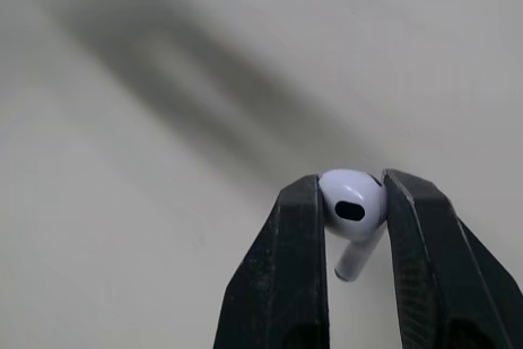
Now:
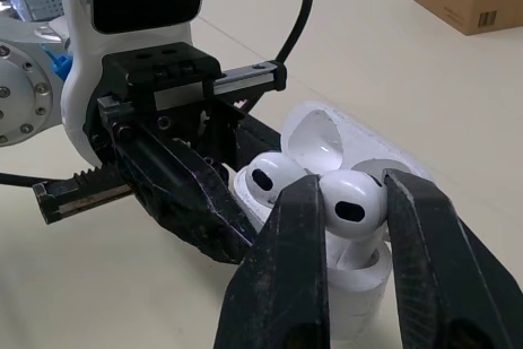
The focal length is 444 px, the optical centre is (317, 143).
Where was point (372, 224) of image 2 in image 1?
on the gripper
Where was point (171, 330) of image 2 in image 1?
[62, 82]
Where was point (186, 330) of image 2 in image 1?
[78, 81]
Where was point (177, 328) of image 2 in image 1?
[69, 80]
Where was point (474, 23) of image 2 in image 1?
out of view
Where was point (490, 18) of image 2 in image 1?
out of view
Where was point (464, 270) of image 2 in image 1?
on the gripper
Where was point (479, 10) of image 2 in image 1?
out of view
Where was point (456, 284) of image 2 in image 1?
on the gripper
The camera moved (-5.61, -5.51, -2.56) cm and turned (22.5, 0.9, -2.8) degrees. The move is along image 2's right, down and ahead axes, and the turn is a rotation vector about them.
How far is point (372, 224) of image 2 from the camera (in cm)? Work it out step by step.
In image 1: it moves with the camera, so can't triangulate
Estimated depth ~ 9.4 cm
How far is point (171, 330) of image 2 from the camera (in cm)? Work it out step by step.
In image 1: (62, 82)
Lens distortion: small
With the camera's turn undone = (62, 82) rotated by (-22.5, -0.9, 2.8) degrees = (47, 246)
Disparity in x = 47 - 171 = -124 px
Pixels from centre = 47 - 317 = -270 px
Depth = (focal length * move right - pixels from centre * move ahead) / disparity = (444 * (-5.61) - (-270) * (-2.56)) / (-124) = (-2490.84 - 691.2) / (-124) = -3182.04 / (-124) = 25.7 cm
